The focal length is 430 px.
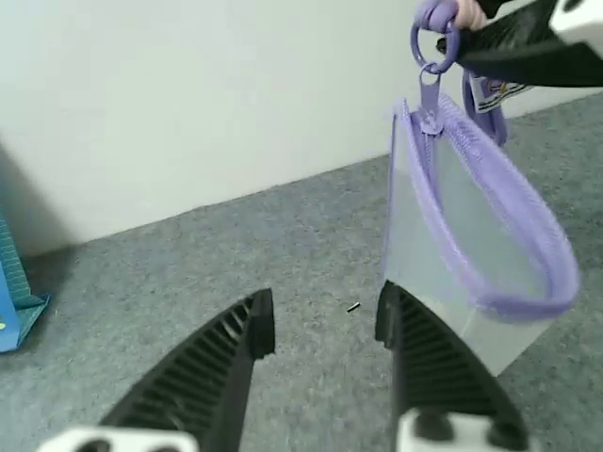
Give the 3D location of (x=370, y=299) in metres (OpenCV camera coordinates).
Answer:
(0.069, 0.069, 0.379)

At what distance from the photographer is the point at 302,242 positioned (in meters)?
0.421

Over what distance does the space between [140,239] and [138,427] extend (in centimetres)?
38.4

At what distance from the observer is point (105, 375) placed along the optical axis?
351mm

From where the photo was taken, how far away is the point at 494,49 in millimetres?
159

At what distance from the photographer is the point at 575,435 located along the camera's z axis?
30.5cm

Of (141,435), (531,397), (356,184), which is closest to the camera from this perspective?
(141,435)

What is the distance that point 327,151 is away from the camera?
585mm

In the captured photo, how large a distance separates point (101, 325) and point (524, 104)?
53.3cm

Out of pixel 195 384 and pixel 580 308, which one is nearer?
pixel 195 384

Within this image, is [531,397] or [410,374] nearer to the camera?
[410,374]

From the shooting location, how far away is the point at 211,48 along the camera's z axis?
47.0cm

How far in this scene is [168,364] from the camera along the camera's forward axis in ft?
0.317

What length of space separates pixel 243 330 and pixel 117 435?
0.136 ft

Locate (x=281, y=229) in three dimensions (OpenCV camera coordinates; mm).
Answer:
(-11, 8, 434)

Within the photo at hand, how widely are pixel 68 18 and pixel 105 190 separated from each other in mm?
207

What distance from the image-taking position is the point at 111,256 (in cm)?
43.0

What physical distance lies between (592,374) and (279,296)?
25.4 cm

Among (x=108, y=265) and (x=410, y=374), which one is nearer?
(x=410, y=374)

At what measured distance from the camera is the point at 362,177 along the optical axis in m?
0.467

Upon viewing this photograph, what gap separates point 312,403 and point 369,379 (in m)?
0.049

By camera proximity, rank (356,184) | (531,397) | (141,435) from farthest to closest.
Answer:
(356,184) → (531,397) → (141,435)

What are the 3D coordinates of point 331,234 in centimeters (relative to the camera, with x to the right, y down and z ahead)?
(3.9, 1.2, 42.5)
